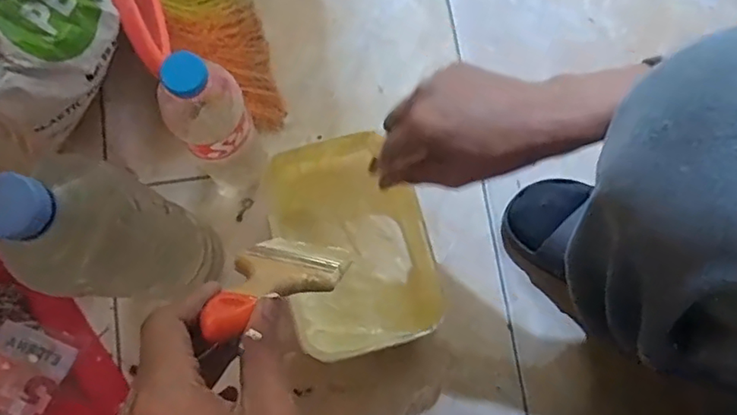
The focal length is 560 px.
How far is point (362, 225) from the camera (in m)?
0.519
